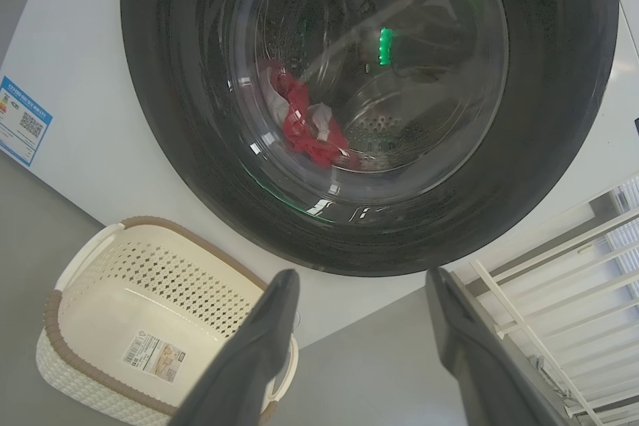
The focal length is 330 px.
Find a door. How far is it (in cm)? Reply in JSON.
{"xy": [187, 158], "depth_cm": 38.8}
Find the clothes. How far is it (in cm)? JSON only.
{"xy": [304, 126], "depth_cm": 47.8}
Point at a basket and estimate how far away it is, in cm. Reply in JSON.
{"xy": [153, 271], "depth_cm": 51.6}
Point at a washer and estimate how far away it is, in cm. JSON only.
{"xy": [100, 158], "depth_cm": 43.7}
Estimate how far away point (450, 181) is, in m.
0.41
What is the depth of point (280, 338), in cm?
8.3
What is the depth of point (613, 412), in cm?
219.8
